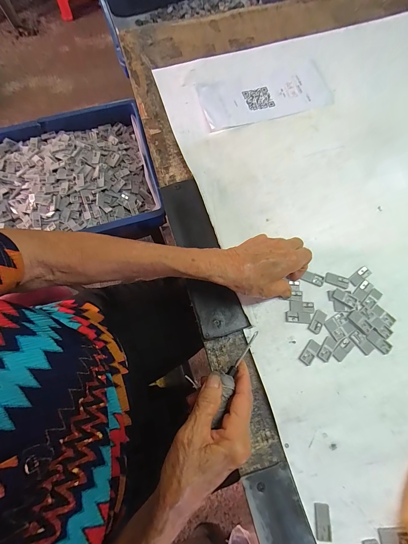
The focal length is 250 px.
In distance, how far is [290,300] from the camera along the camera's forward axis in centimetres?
31.3

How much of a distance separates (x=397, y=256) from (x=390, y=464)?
0.239 metres

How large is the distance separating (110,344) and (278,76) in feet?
1.646

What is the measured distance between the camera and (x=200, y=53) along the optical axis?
44.1cm

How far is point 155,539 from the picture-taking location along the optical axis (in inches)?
7.62

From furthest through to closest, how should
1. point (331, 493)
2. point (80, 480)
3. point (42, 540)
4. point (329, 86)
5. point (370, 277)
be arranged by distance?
point (329, 86) → point (370, 277) → point (331, 493) → point (80, 480) → point (42, 540)

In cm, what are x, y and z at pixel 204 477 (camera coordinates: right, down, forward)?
(0.1, 15.9, 19.6)

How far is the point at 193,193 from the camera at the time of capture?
0.342 meters

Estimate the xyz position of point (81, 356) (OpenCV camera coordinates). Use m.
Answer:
(-0.131, 0.090, 0.271)

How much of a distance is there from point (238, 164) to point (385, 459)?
0.398 metres

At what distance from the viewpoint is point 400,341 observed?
0.986 ft

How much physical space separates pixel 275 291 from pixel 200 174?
0.666ft

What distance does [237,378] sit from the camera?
247mm

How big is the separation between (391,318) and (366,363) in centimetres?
6.5

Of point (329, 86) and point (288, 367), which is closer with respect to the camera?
point (288, 367)

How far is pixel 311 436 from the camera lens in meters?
0.274

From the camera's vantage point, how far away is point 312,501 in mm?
258

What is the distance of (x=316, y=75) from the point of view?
42.4 centimetres

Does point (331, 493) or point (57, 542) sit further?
point (331, 493)

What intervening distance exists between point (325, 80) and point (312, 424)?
0.513m

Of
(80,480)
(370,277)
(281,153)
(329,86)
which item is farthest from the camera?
(329,86)

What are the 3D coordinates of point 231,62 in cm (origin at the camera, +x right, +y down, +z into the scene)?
(4.8, -36.1, 43.7)

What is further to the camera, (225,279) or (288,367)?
(288,367)
